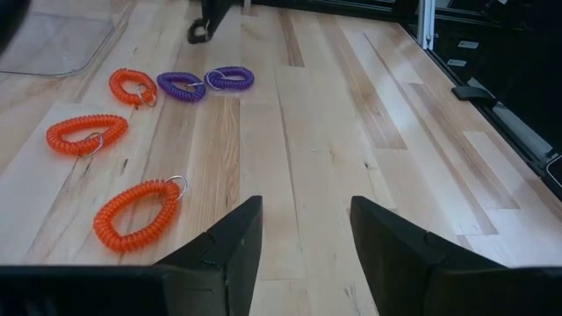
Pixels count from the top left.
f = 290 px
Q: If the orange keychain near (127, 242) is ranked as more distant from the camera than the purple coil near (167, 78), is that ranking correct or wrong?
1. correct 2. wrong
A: 2
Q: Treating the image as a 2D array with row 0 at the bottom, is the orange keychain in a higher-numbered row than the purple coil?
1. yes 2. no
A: 2
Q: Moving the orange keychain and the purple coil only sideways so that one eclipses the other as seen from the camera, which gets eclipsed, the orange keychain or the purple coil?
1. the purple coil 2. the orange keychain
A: 1
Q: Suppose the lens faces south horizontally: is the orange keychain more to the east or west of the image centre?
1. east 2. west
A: 1
